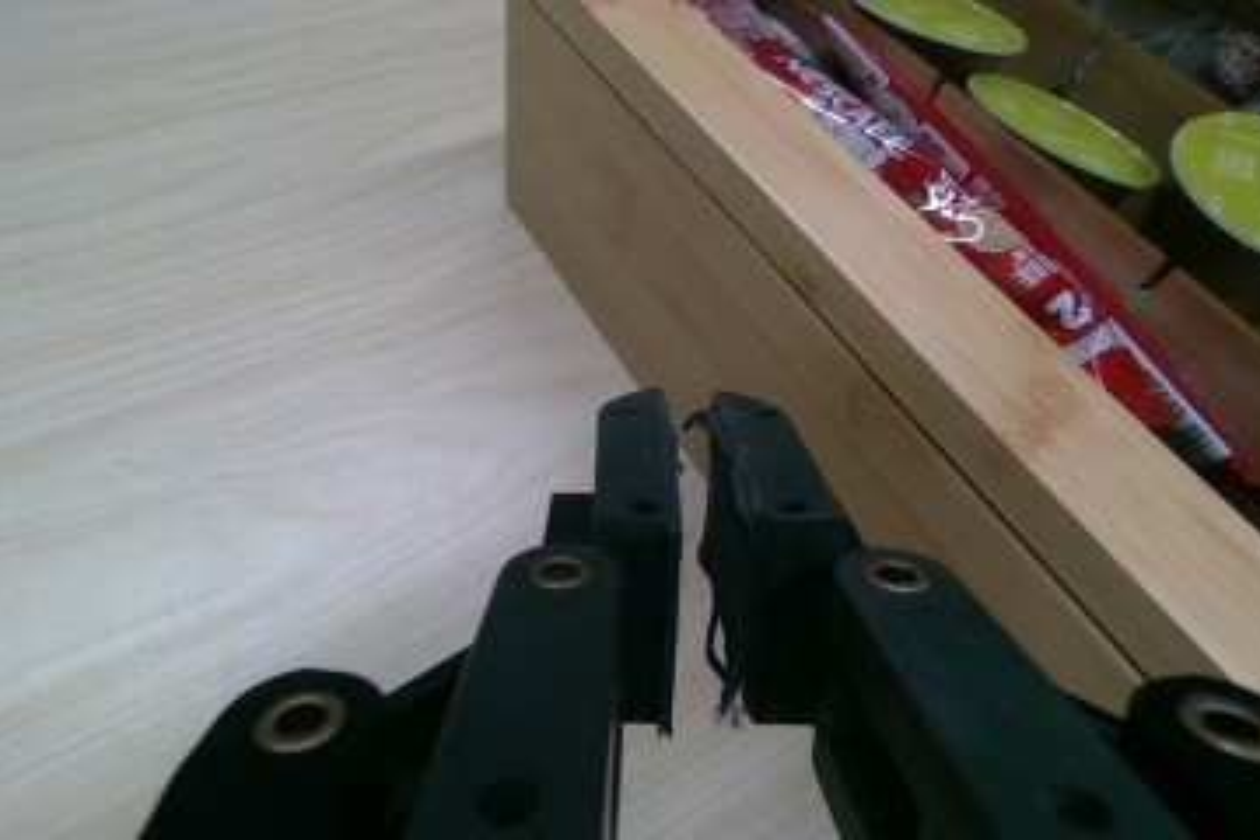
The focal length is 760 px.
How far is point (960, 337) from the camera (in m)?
0.123
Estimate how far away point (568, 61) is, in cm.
18.4
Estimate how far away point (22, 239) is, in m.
0.222
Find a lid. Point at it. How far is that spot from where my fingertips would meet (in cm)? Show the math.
Where the fingertips would meet: at (687, 471), depth ~ 11.4 cm
Lid: at (1041, 117), depth ~ 18.5 cm
Forward = object depth - fingertip depth = 18.5 - 11.4 = 7.1 cm
Right of the fingertips ~ 9.3 cm
Down from the fingertips ~ -8.2 cm
Distance = sqrt(forward**2 + right**2 + down**2) = sqrt(7.1**2 + 9.3**2 + (-8.2)**2) = 14.3 cm
